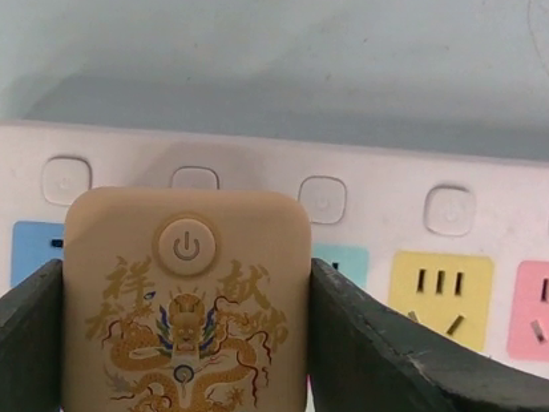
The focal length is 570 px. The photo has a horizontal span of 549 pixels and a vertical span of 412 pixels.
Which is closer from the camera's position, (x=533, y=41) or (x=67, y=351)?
(x=67, y=351)

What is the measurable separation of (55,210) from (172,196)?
72mm

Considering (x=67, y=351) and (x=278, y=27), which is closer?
(x=67, y=351)

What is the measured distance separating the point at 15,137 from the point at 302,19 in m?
0.11

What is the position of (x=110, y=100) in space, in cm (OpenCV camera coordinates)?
(-6.1, -3.9, 20.6)

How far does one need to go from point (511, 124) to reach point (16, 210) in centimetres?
18.1

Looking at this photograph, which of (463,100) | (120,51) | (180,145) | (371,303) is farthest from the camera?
(463,100)

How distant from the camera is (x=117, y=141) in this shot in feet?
0.59

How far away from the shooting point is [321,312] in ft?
0.42

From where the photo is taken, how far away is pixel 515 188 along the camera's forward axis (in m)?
0.20

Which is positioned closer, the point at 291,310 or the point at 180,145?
the point at 291,310

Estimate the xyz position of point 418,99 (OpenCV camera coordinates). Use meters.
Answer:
(0.052, -0.040, 0.222)

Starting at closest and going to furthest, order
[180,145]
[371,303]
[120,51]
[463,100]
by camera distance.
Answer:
[371,303] → [180,145] → [120,51] → [463,100]

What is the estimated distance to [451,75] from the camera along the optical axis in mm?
223

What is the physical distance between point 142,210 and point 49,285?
0.084ft

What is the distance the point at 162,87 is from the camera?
0.682 ft

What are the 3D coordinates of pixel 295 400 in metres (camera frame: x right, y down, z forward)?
(0.004, 0.043, 0.128)

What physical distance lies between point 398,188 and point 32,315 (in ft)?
0.41

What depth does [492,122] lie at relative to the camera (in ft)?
0.74

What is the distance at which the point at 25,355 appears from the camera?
9.7 centimetres

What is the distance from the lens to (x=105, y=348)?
11.9cm

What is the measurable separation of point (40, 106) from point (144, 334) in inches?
4.70

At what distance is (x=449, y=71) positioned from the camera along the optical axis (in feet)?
0.73
